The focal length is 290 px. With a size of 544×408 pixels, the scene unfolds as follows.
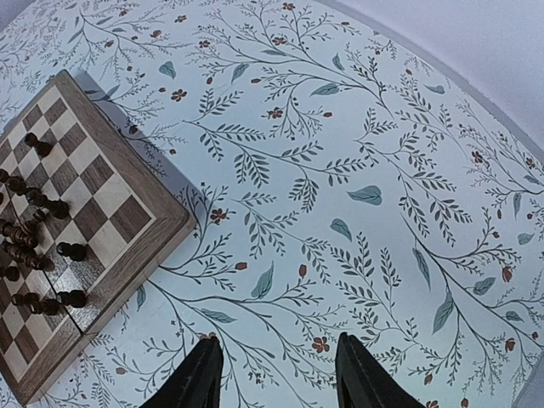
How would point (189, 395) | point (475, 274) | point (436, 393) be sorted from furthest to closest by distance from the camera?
point (475, 274) > point (436, 393) > point (189, 395)

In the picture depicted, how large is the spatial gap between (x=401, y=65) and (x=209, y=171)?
0.820 feet

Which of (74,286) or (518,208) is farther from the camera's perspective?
(518,208)

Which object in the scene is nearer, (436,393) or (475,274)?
(436,393)

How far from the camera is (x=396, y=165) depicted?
255 mm

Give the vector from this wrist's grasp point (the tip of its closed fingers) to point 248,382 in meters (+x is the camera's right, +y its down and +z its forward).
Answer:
(-0.021, 0.094, 0.111)

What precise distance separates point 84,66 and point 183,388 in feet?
1.36

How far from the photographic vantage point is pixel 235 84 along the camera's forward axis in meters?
0.29

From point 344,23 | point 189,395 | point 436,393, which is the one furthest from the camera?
point 344,23

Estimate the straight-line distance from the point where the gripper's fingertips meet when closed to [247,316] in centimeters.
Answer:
13.5

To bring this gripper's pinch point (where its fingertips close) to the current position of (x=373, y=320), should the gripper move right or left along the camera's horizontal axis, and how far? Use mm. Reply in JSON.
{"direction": "right", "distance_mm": 81}

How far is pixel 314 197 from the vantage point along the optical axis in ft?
0.81

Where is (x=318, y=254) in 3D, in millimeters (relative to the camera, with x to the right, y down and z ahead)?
(37, 43, 234)

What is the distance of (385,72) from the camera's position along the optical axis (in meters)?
0.29

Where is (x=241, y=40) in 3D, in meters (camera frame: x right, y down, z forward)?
(-0.037, -0.191, 0.306)

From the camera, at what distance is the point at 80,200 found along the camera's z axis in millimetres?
226

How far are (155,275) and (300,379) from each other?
0.492ft

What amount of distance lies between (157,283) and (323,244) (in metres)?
0.14

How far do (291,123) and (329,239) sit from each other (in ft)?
0.38

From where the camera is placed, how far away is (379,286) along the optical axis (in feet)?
0.74

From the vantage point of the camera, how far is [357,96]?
0.914 ft

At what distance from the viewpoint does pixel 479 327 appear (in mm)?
207

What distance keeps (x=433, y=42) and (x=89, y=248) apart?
454 mm

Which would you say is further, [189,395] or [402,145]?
[402,145]

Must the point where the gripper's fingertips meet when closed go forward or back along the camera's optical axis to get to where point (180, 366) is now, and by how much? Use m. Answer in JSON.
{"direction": "back", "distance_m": 0.021}

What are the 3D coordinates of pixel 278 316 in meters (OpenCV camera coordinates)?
(0.004, 0.092, 0.220)

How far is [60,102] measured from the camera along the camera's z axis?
0.864 ft
